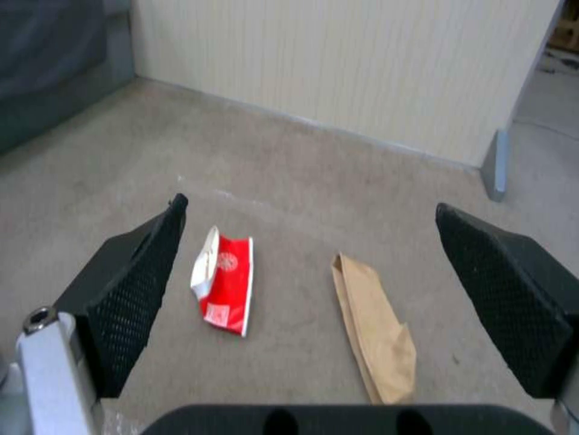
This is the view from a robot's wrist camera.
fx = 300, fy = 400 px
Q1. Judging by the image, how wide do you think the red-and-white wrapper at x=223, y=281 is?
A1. Close to 10.5 centimetres.

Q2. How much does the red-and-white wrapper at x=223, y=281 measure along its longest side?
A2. I'd guess 15.5 centimetres.

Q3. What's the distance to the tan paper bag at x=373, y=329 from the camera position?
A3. The tan paper bag at x=373, y=329 sits about 44.7 centimetres away.

